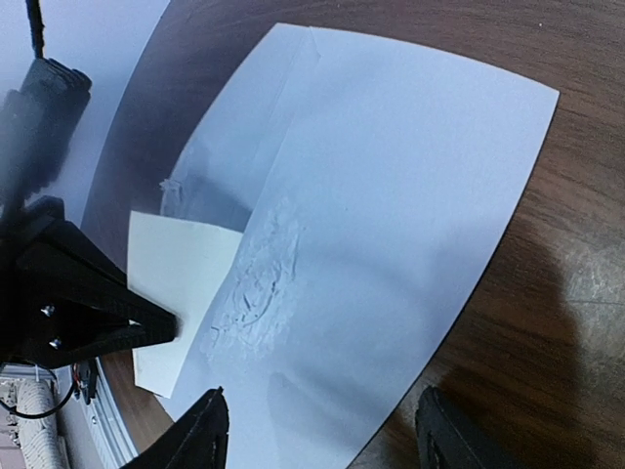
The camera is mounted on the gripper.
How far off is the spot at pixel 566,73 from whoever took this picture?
about 7.9 centimetres
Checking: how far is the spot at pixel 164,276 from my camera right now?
about 13.8 centimetres
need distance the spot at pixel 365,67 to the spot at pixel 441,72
about 3.7 centimetres
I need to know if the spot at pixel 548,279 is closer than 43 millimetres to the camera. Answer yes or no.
no
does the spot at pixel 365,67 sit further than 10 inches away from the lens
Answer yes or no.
no
